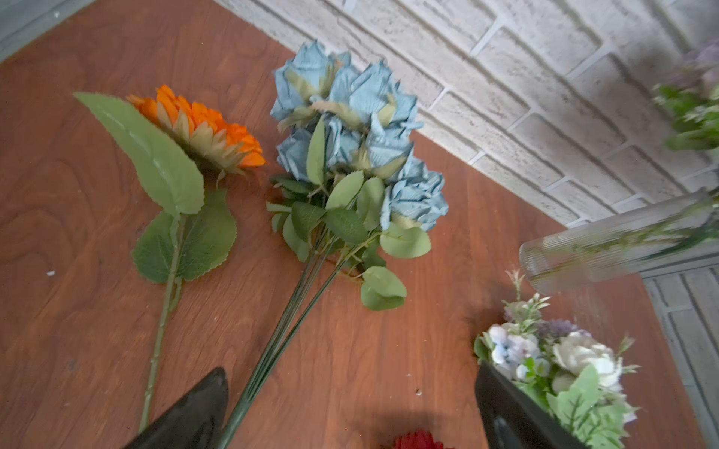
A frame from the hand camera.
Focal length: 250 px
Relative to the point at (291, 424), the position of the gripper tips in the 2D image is higher.
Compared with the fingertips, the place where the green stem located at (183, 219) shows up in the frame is higher.
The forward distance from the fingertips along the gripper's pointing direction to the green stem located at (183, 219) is 12.7 centimetres.
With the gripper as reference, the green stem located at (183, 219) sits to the left.
